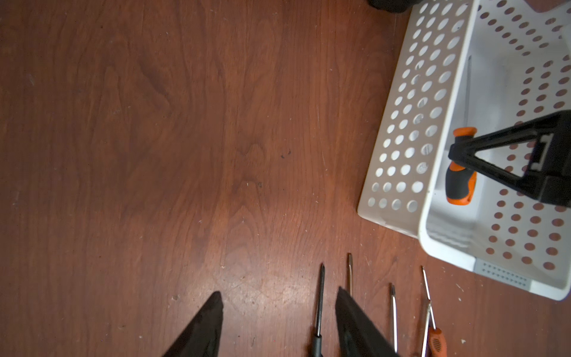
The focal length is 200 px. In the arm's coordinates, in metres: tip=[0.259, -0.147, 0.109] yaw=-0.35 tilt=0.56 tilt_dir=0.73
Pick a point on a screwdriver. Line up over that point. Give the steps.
Screwdriver: at (437, 341)
Spot straight below the gripper: (250, 241)
Gap right in the image ≈ 0.229 m
Gap up in the image ≈ -0.129 m
Image right, in the arm's axes = (cos(yaw), sin(yaw)) = (cos(-0.35), sin(-0.35)) = (0.939, -0.343)
Image up, in the arm's axes = (-sin(yaw), cos(yaw)) = (0.343, 0.939)
Move = gap right · image right + gap up · image up = 0.229 · (0.939, -0.343) + (-0.129) · (0.343, 0.939) = (0.171, -0.200) m
Goal = tip + move = (0.259, -0.147) + (0.171, -0.200) = (0.430, -0.347) m
Length of the move = √(0.171² + (-0.200)²) = 0.263 m
Lined up before the move (within 0.02 m)? 0.263 ≥ 0.02, so no
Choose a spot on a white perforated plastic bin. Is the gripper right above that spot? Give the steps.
White perforated plastic bin: at (504, 237)
Spot straight below the gripper: (250, 241)
Gap right in the image ≈ 0.306 m
Gap up in the image ≈ -0.010 m
Image right, in the arm's axes = (cos(yaw), sin(yaw)) = (cos(-0.35), sin(-0.35)) = (0.939, -0.343)
Image up, in the arm's axes = (-sin(yaw), cos(yaw)) = (0.343, 0.939)
Move = gap right · image right + gap up · image up = 0.306 · (0.939, -0.343) + (-0.010) · (0.343, 0.939) = (0.284, -0.114) m
Goal = tip + move = (0.259, -0.147) + (0.284, -0.114) = (0.543, -0.261) m
Length of the move = √(0.284² + (-0.114)²) = 0.306 m
Lined up (within 0.02 m)? 0.306 ≥ 0.02, so no
